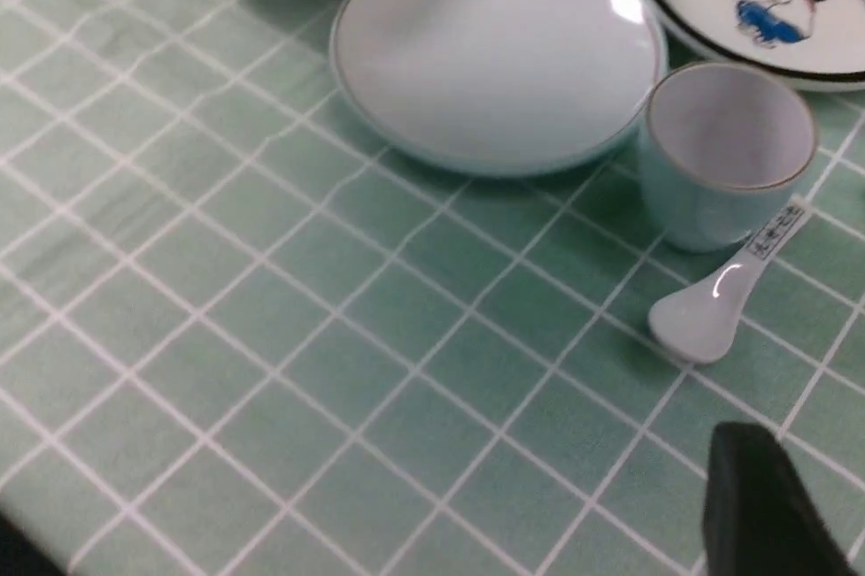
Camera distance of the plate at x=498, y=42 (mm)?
460 mm.
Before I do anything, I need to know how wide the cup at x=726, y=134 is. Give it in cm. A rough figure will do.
7 cm.
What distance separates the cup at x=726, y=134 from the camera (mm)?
384 mm.
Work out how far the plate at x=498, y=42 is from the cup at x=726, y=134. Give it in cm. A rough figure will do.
15 cm.
